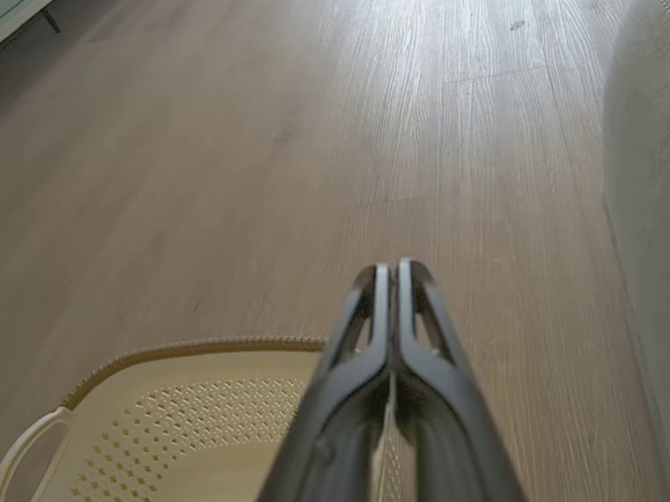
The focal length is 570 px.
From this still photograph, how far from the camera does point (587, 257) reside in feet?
2.03

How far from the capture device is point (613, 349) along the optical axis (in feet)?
1.78

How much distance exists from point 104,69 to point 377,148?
897 millimetres

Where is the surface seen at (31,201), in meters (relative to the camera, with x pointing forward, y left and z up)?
(1.082, 0.549, 0.092)

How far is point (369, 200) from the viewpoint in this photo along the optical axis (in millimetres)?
789

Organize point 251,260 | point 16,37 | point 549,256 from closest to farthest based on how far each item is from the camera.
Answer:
point 549,256
point 251,260
point 16,37

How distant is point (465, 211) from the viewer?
719 millimetres

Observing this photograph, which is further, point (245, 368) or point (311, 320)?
point (311, 320)

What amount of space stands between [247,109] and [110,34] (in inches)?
30.91

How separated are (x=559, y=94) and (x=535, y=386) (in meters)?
0.48

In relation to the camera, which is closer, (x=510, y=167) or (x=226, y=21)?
(x=510, y=167)

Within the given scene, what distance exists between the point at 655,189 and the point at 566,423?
25.6cm

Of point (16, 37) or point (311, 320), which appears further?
point (16, 37)

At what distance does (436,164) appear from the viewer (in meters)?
0.80

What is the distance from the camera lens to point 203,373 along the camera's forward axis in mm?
503

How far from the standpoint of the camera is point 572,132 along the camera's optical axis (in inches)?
29.75

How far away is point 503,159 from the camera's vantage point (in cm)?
76.1

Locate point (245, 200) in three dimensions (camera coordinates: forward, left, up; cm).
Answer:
(88.0, 13.4, 7.8)

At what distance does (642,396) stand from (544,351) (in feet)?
0.31

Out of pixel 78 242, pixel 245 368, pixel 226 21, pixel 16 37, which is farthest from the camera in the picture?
pixel 16 37

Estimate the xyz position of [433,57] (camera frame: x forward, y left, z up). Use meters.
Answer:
(0.997, -0.179, 0.353)

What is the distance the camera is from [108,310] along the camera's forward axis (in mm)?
814

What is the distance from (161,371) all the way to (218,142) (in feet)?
1.94
